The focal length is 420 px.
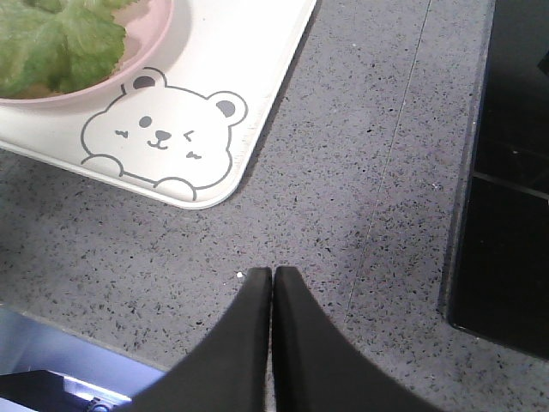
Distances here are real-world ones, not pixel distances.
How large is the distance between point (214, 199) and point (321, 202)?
7.4 cm

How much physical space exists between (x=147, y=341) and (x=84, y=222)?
9.1cm

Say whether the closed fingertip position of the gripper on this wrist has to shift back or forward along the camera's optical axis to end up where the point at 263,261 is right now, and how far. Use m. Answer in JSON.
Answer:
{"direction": "forward", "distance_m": 0.157}

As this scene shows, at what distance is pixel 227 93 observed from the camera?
0.34 meters

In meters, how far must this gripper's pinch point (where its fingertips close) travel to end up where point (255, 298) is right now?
0.03

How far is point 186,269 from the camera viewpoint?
10.71 inches

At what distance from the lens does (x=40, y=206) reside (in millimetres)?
287

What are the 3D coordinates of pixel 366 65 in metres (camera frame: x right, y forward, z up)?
(0.080, 0.366, 0.109)

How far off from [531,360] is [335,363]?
0.802 feet

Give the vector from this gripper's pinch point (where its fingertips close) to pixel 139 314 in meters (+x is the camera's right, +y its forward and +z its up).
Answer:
(-0.081, 0.138, -0.044)

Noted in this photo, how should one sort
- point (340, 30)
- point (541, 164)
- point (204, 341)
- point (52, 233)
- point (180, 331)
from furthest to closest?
point (340, 30) > point (541, 164) > point (52, 233) > point (180, 331) > point (204, 341)

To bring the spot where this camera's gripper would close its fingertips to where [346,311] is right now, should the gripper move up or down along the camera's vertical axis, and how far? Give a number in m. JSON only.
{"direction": "down", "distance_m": 0.044}

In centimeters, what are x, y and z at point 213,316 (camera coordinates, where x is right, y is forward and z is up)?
(-3.7, 25.9, -7.5)

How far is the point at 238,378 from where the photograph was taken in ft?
0.22

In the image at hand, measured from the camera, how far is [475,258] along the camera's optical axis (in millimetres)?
283

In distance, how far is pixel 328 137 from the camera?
326 millimetres

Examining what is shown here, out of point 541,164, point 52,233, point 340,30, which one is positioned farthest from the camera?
point 340,30

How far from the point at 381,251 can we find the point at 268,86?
0.528 feet

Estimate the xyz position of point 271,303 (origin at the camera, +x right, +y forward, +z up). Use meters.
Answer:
(-0.001, 0.097, -0.025)

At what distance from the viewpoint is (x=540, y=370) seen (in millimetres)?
253

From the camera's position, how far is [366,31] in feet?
1.27

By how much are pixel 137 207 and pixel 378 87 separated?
0.707 ft

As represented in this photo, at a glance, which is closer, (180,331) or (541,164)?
(180,331)

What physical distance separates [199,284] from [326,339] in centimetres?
19.9

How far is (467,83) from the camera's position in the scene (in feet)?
1.19

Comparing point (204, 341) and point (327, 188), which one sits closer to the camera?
point (204, 341)
